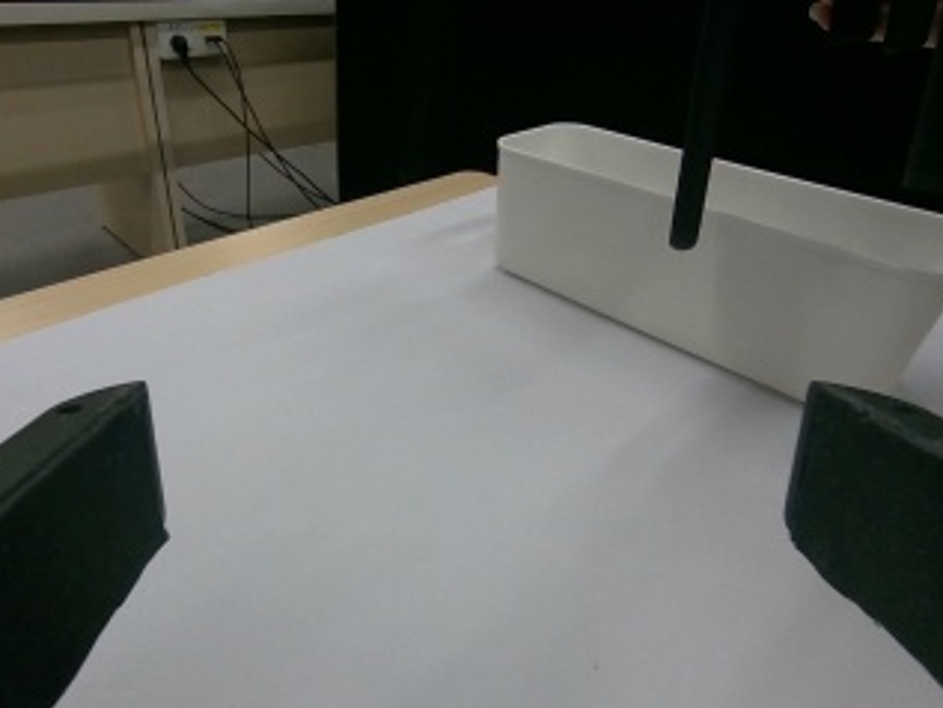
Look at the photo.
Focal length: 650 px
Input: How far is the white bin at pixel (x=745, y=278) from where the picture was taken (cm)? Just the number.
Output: 35.5
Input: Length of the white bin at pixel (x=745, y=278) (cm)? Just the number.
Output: 26.0
